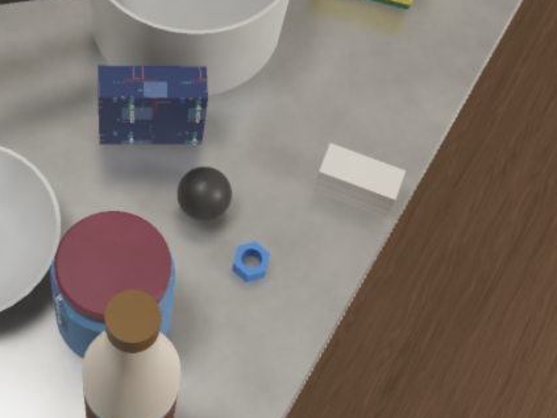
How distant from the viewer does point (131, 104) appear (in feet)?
2.79

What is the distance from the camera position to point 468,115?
196.6 centimetres

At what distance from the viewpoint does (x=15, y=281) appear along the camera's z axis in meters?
0.83

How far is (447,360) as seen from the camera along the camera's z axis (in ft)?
5.79

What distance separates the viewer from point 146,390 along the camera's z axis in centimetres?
65.4

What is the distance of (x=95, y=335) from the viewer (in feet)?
2.49

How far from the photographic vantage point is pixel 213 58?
88.4cm

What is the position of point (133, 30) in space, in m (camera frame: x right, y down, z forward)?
(-0.111, -0.137, 0.862)

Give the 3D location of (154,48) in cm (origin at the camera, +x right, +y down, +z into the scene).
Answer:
(-9.6, -12.5, 87.1)

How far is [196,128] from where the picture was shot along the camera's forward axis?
0.89 metres
